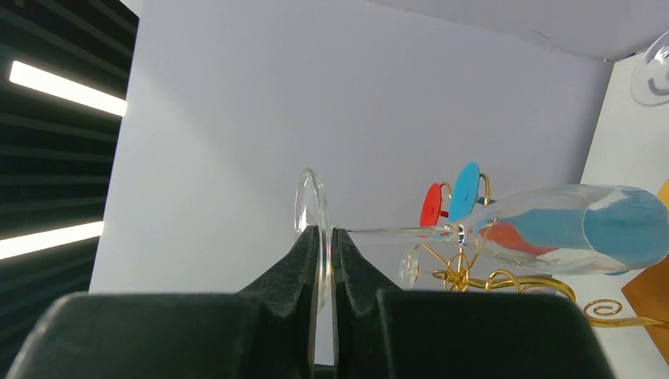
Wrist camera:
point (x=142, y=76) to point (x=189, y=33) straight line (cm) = 13
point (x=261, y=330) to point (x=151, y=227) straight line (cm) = 75
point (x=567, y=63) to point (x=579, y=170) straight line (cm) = 22
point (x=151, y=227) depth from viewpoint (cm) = 70
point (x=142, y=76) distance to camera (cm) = 68
